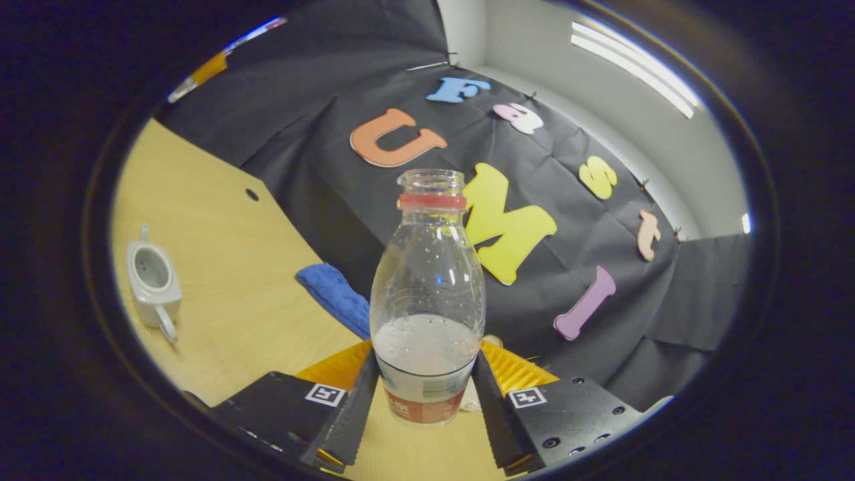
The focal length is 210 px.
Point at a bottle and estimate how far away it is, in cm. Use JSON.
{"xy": [425, 312], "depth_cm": 9.3}
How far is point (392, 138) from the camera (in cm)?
70.0
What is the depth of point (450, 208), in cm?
9.6
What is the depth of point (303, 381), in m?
0.07
